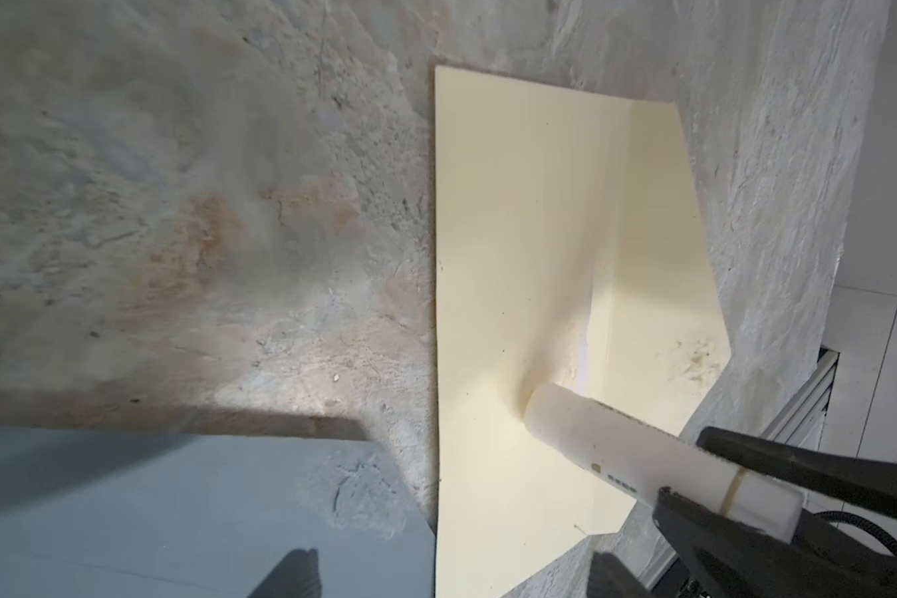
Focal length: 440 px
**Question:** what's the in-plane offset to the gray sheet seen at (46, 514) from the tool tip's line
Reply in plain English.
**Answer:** Go 9.3 cm left and 0.4 cm up.

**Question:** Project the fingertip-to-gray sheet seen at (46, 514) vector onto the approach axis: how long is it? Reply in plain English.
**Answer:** It's 1.2 cm.

